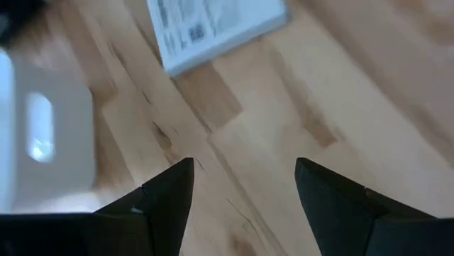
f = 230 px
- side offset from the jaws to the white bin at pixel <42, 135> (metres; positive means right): -0.18
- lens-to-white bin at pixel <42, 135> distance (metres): 0.20
